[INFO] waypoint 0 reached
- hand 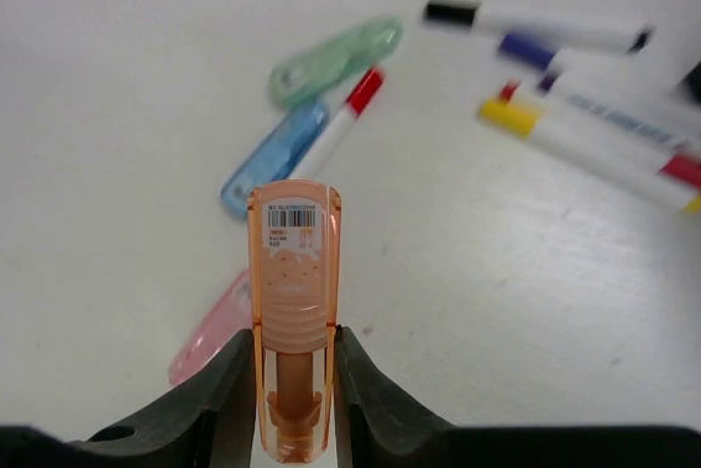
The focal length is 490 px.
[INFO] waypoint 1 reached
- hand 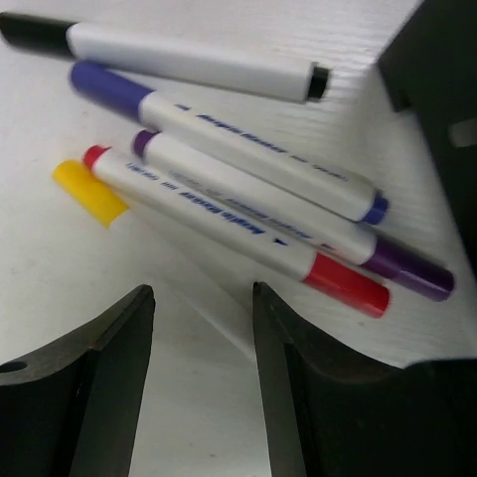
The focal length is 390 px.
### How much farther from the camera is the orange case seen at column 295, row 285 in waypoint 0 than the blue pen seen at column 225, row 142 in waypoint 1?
0.023 metres.

